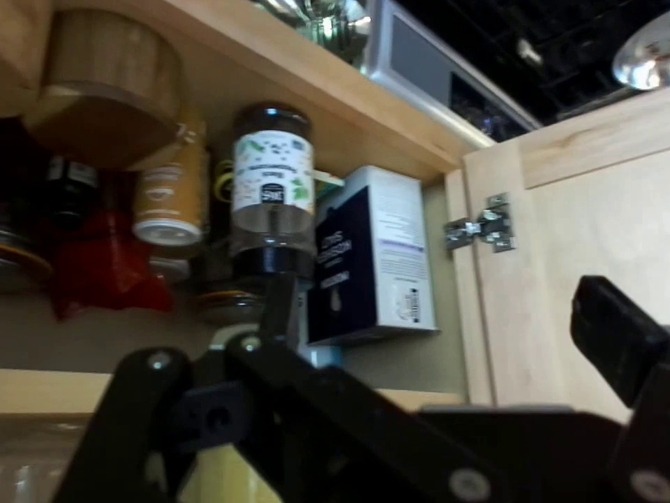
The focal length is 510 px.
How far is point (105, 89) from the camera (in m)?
0.31
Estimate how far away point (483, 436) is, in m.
0.09
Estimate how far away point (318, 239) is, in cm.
57.4
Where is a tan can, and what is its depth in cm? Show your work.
Pixel: (168, 205)
Opposite edges: (139, 175), (201, 175)
Span in the image = 201 - 139 = 62 px
Physical span ≈ 4.6 cm
Depth = focal length · physical span / span in the image = 510 · 4.6 / 62 = 37.8 cm
